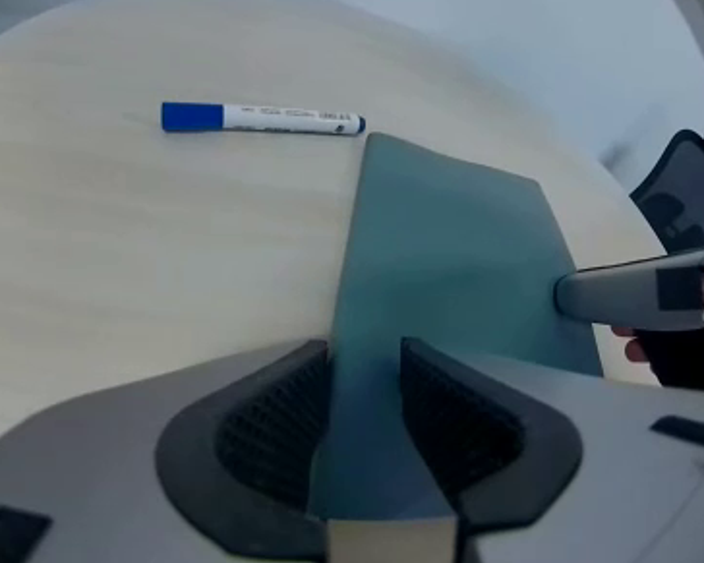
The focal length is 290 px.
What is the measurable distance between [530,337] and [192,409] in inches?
6.47

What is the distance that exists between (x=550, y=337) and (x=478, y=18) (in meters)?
0.83

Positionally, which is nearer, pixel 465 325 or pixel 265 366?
pixel 265 366

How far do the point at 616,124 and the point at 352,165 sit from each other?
141.5 centimetres

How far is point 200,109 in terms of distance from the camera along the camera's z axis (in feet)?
0.49

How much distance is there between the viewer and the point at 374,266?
150 millimetres

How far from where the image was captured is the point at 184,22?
8.93 inches

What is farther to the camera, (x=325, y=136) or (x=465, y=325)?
(x=325, y=136)

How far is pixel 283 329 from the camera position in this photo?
0.13 m

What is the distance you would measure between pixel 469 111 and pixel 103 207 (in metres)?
0.42

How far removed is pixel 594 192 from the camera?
14.58 inches

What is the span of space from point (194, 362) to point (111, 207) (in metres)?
0.09

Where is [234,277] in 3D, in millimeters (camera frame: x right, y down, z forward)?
(-53, 0, 130)

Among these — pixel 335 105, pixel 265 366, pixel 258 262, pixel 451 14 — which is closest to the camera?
pixel 265 366

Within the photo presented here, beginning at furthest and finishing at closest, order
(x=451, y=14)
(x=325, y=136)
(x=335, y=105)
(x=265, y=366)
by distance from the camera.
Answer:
(x=451, y=14), (x=335, y=105), (x=325, y=136), (x=265, y=366)

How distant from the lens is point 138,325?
10.6 centimetres

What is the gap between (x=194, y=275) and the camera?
12.4 centimetres

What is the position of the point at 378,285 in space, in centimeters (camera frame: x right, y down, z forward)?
(1.3, 0.2, 14.6)

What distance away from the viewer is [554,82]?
0.69 meters

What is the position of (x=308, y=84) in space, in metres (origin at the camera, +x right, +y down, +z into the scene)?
(-0.044, -0.184, 0.233)

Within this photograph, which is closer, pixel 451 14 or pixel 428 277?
pixel 428 277

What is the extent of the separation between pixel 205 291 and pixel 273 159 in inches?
3.76

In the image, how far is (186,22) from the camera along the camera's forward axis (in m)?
0.23
